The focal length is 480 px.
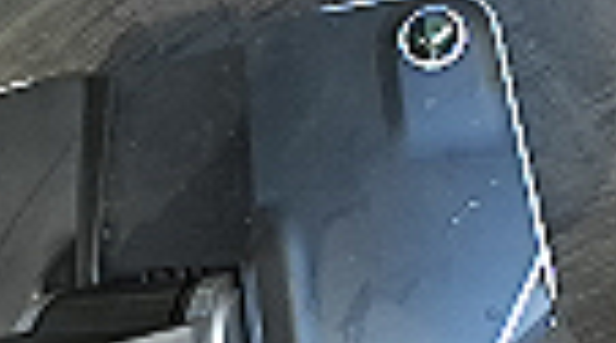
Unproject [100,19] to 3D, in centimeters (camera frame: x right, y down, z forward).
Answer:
(-36.4, -26.8, 82.5)

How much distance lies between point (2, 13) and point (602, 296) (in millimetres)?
1090

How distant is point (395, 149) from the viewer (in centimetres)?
41.7

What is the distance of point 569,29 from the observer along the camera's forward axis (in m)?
0.682

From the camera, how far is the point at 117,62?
0.808 metres

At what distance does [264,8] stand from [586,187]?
0.538m

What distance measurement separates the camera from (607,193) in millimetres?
657

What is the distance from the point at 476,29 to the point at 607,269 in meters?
0.425

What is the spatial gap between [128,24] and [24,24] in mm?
216

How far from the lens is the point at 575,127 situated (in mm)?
670

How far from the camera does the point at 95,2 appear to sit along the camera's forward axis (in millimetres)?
829

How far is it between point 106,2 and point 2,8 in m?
0.222

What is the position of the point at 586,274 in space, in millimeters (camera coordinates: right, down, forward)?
(373, 140, 655)

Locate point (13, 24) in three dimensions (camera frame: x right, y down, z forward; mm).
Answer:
(-545, -273, 859)

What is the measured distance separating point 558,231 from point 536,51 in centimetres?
25.1

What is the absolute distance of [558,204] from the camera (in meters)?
0.667

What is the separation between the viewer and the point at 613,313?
2.119 feet

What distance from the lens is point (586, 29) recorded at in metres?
0.678
